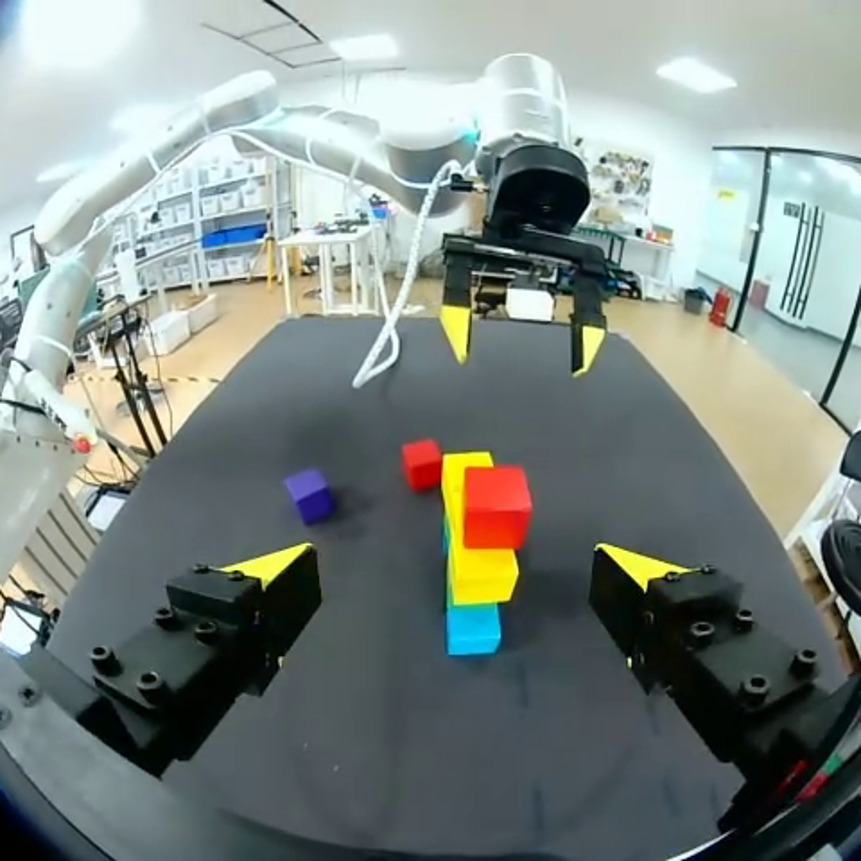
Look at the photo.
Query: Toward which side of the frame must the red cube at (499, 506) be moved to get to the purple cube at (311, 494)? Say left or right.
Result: left
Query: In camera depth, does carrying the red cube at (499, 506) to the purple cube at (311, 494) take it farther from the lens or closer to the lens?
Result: farther
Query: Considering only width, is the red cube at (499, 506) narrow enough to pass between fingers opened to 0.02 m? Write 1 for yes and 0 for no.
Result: 0
